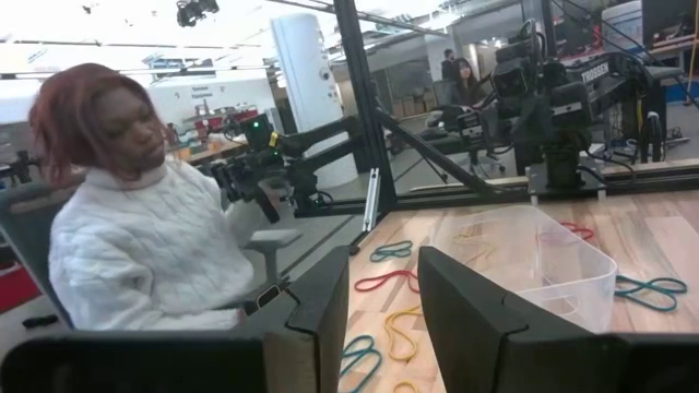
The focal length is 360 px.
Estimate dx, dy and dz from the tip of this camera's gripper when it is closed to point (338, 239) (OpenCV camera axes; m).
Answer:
(-0.037, 0.064, 0.631)

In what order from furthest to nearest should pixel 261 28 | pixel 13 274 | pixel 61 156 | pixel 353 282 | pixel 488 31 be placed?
pixel 261 28
pixel 488 31
pixel 13 274
pixel 61 156
pixel 353 282

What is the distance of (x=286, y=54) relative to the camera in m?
3.326

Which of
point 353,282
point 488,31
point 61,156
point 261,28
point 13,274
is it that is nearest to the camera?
point 353,282

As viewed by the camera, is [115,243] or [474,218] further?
[474,218]

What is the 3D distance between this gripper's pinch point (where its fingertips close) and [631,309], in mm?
378

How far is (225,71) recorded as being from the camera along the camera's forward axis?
4.268 meters

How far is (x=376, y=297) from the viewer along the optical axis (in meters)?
0.493

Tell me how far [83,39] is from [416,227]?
4583 mm

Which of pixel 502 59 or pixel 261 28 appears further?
pixel 261 28

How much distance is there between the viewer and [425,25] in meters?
3.972

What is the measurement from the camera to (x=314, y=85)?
340.2 centimetres

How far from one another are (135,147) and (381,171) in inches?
19.13

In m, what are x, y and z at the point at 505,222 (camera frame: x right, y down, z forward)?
(0.272, 0.039, 0.623)

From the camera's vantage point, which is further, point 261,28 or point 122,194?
point 261,28

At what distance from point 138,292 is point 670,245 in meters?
0.772

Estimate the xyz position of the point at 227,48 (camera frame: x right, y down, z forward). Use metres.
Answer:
(-1.478, -1.816, 4.238)

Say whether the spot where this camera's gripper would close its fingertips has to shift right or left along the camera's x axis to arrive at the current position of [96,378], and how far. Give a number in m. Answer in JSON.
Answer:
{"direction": "left", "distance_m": 0.037}

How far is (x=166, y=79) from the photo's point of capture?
4.050 meters

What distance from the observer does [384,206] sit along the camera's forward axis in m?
0.827

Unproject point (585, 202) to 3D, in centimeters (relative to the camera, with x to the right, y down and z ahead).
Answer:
(41.1, 0.5, 61.6)

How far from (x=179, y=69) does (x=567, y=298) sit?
4694mm

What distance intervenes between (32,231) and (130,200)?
17.4cm

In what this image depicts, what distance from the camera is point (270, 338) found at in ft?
0.117

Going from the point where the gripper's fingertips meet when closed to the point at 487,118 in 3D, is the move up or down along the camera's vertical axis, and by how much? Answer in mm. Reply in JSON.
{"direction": "up", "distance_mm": 146}

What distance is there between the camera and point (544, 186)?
2.206 feet

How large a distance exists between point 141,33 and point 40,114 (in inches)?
162.54
